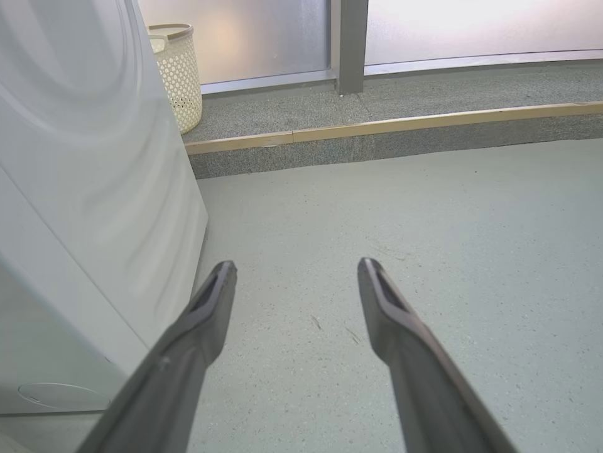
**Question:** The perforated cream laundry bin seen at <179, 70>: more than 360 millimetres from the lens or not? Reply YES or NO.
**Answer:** YES

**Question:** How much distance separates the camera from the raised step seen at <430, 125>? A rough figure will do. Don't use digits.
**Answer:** Nine hundred forty-five millimetres

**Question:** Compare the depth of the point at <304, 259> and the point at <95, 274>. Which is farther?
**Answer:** The point at <304, 259>

